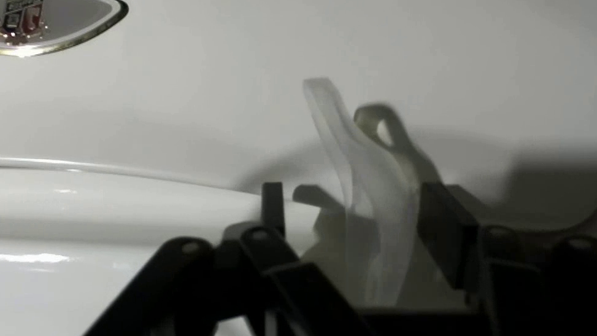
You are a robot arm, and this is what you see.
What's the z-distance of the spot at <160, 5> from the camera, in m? About 0.203 m
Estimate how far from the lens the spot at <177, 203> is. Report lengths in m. About 0.191 m
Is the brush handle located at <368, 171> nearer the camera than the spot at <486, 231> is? No
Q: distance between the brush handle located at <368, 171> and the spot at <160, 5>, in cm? About 12.1 cm
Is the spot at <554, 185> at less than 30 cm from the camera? Yes
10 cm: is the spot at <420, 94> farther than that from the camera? Yes
